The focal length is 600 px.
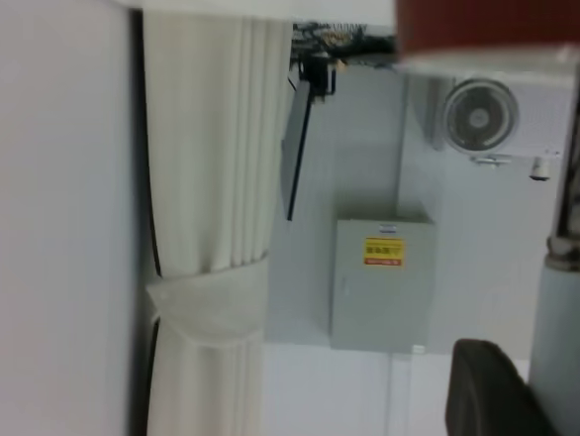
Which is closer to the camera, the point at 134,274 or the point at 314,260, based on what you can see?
the point at 134,274

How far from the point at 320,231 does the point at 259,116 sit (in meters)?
2.279

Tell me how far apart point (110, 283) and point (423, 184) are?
246.7cm

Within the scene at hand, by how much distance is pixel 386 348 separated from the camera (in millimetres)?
3113

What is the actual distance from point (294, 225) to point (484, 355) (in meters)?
2.879

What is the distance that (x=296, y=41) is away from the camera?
1.503 m

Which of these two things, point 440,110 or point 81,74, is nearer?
point 81,74

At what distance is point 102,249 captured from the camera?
0.623 metres

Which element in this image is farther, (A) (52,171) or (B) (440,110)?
(B) (440,110)

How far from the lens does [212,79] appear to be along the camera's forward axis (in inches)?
26.93

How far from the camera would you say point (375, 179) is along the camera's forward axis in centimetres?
295.1

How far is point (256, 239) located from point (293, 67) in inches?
50.03

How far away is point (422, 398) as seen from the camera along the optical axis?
10.549ft

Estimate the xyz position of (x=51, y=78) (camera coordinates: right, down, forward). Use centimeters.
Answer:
(-19.2, -11.2, 48.7)

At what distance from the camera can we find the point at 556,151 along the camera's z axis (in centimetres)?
270.9

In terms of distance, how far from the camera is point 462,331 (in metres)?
3.127

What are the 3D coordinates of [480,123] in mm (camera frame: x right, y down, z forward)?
(825, -410, 2637)

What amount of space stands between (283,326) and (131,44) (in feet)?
8.416

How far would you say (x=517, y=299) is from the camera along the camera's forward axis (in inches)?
121.85

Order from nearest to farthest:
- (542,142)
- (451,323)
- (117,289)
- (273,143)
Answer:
1. (117,289)
2. (273,143)
3. (542,142)
4. (451,323)

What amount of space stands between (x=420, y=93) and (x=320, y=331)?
50.72 inches

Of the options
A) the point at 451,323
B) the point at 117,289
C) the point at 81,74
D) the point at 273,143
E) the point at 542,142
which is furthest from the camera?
the point at 451,323

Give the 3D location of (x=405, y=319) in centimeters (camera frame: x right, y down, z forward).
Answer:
(58.7, 51.7, 308.0)
